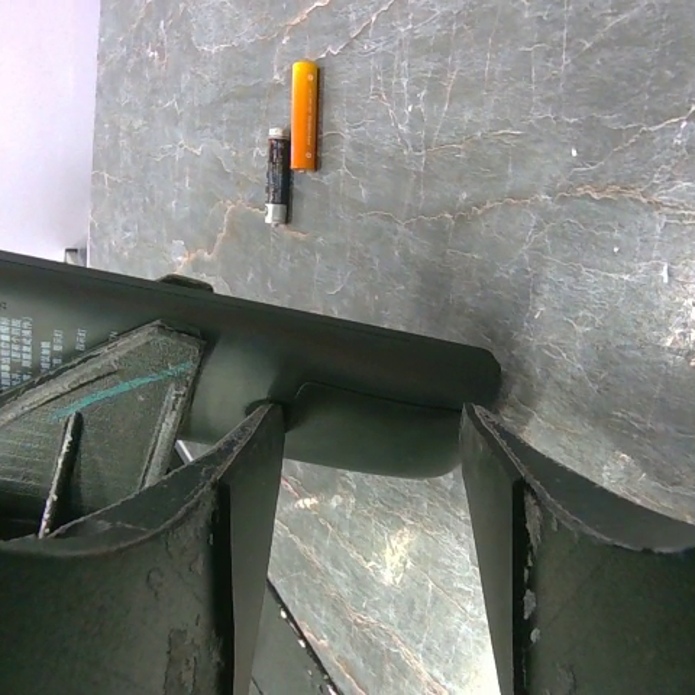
For the fingertips to be even with the orange battery, the arm must advance 149 mm.
The lateral move that lines the hand up with the orange battery is 26 mm to the left.
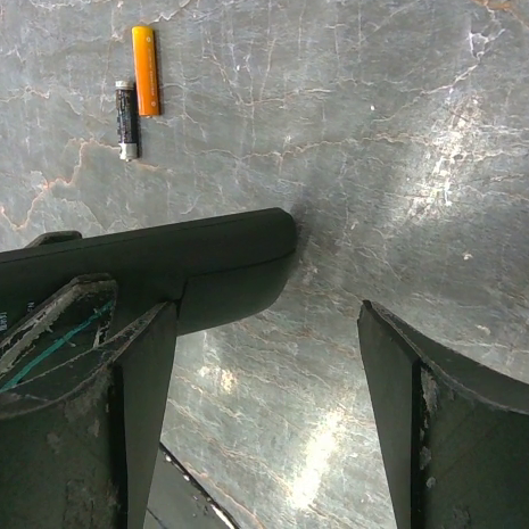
For the fingertips to be even with the small black battery at (124,88), the arm must advance 141 mm.
The lateral move that lines the hand up with the small black battery at (124,88) is 76 mm to the left.
